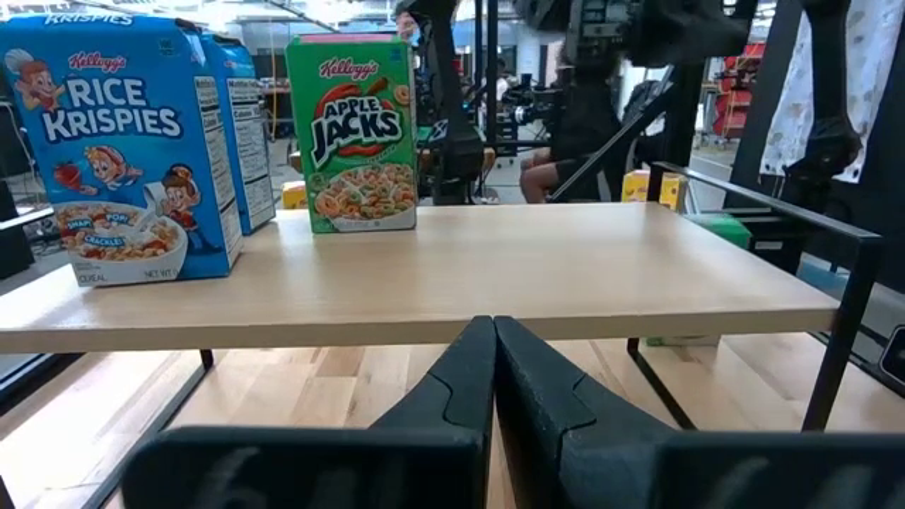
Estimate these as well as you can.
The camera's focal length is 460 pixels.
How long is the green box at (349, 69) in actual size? 12.1 centimetres
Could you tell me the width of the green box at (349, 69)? 7.2 centimetres
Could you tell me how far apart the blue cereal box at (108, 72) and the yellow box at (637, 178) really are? 59.4 centimetres
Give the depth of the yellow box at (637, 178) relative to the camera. 63.4 centimetres
